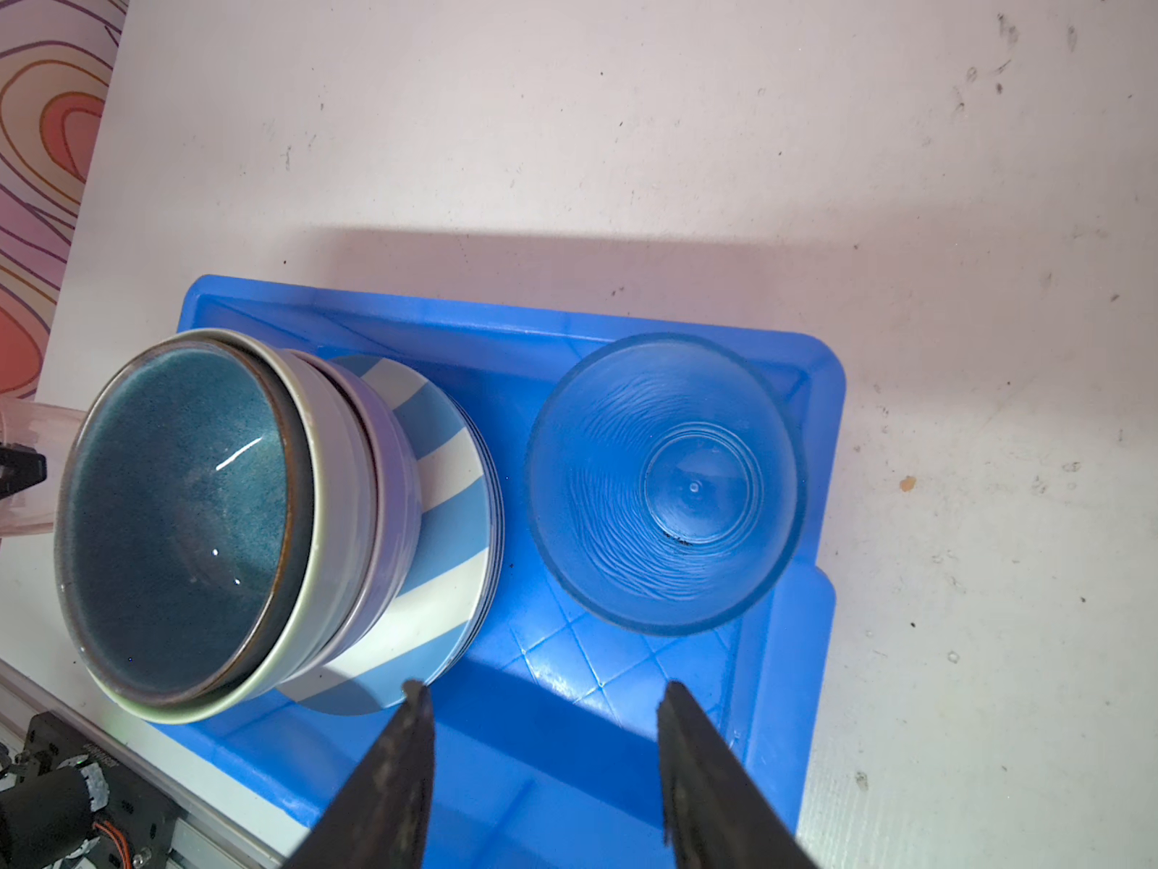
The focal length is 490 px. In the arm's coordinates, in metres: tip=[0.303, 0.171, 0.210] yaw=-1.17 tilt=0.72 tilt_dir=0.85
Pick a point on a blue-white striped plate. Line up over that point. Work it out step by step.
Blue-white striped plate: at (452, 482)
Where the gripper would land: (666, 584)
Error right in the picture ~ -0.111 m
Error up in the picture ~ 0.055 m
Picture right, in the arm's axes = (cos(yaw), sin(yaw)) = (cos(-1.17), sin(-1.17)) = (0.390, -0.921)
Picture up, in the arm's axes = (-sin(yaw), cos(yaw)) = (0.921, 0.390)
Move = error right * picture right + error up * picture up = -0.111 * (0.390, -0.921) + 0.055 * (0.921, 0.390) = (0.007, 0.124) m
Target = tip + move = (0.303, 0.171) + (0.007, 0.124) = (0.310, 0.295) m
Distance to move = sqrt(0.007**2 + 0.124**2) = 0.124 m
Lined up before moving (within 0.02 m)? 0.124 >= 0.02, so no
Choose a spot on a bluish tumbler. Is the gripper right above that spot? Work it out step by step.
Bluish tumbler: at (662, 482)
Where the gripper would land: (666, 584)
Error right in the picture ~ 0.001 m
Error up in the picture ~ 0.054 m
Picture right, in the arm's axes = (cos(yaw), sin(yaw)) = (cos(-1.17), sin(-1.17)) = (0.390, -0.921)
Picture up, in the arm's axes = (-sin(yaw), cos(yaw)) = (0.921, 0.390)
Move = error right * picture right + error up * picture up = 0.001 * (0.390, -0.921) + 0.054 * (0.921, 0.390) = (0.050, 0.020) m
Target = tip + move = (0.303, 0.171) + (0.050, 0.020) = (0.353, 0.191) m
Distance to move = sqrt(0.050**2 + 0.020**2) = 0.054 m
Lined up (within 0.02 m)? 0.054 >= 0.02, so no
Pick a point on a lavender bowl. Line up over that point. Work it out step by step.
Lavender bowl: at (394, 458)
Where the gripper would land: (666, 584)
Error right in the picture ~ -0.111 m
Error up in the picture ~ 0.062 m
Picture right, in the arm's axes = (cos(yaw), sin(yaw)) = (cos(-1.17), sin(-1.17)) = (0.390, -0.921)
Picture up, in the arm's axes = (-sin(yaw), cos(yaw)) = (0.921, 0.390)
Move = error right * picture right + error up * picture up = -0.111 * (0.390, -0.921) + 0.062 * (0.921, 0.390) = (0.014, 0.126) m
Target = tip + move = (0.303, 0.171) + (0.014, 0.126) = (0.317, 0.297) m
Distance to move = sqrt(0.014**2 + 0.126**2) = 0.127 m
Lined up before moving (within 0.02 m)? 0.127 >= 0.02, so no
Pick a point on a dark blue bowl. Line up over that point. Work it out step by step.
Dark blue bowl: at (181, 511)
Where the gripper would land: (666, 584)
Error right in the picture ~ -0.235 m
Error up in the picture ~ 0.040 m
Picture right, in the arm's axes = (cos(yaw), sin(yaw)) = (cos(-1.17), sin(-1.17)) = (0.390, -0.921)
Picture up, in the arm's axes = (-sin(yaw), cos(yaw)) = (0.921, 0.390)
Move = error right * picture right + error up * picture up = -0.235 * (0.390, -0.921) + 0.040 * (0.921, 0.390) = (-0.055, 0.232) m
Target = tip + move = (0.303, 0.171) + (-0.055, 0.232) = (0.248, 0.403) m
Distance to move = sqrt((-0.055)**2 + 0.232**2) = 0.238 m
Lined up before moving (within 0.02 m)? 0.238 >= 0.02, so no
